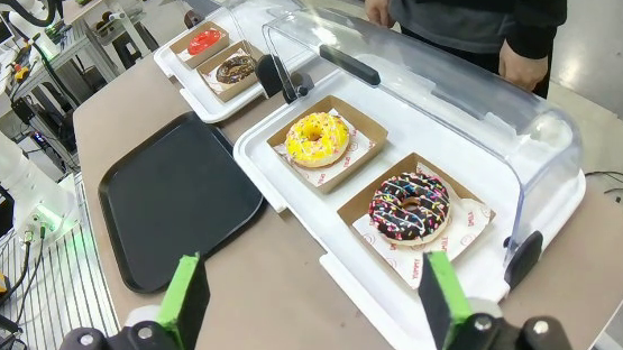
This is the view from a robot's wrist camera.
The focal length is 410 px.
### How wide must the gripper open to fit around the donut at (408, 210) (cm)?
about 9.2 cm

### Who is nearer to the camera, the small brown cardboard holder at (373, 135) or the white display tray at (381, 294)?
the white display tray

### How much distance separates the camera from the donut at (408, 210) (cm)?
about 43.8 cm

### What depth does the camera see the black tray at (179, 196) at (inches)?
about 25.7 in

